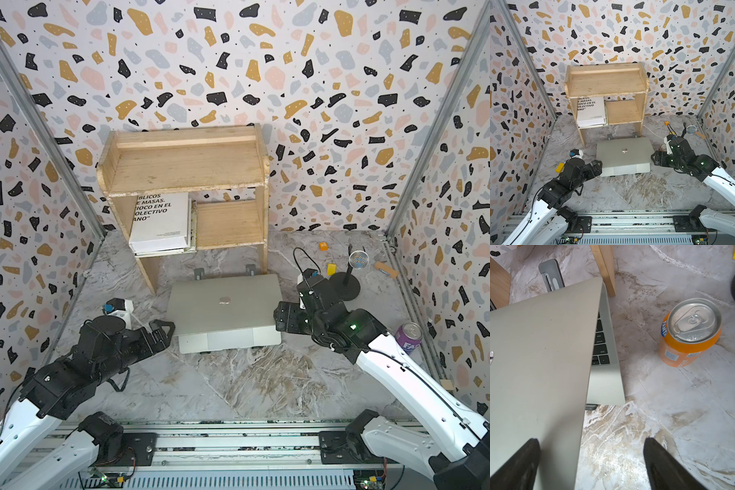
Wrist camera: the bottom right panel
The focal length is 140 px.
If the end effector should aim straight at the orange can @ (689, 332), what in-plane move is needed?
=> Right by 11.5 centimeters / up by 4.9 centimeters.
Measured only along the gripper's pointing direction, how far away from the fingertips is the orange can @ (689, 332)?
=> 10.2 centimeters.
